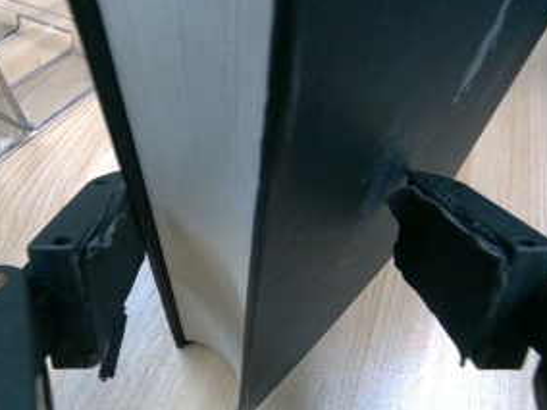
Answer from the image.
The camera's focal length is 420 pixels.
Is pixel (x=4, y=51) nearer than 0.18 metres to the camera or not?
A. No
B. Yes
A.
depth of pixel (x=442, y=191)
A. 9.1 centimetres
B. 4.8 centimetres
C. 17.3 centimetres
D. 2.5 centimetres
A.
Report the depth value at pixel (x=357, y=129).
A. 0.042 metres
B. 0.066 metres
B.
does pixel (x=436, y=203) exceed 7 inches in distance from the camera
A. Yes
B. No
B.
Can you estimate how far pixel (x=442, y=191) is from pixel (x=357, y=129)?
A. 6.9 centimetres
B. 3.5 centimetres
B.
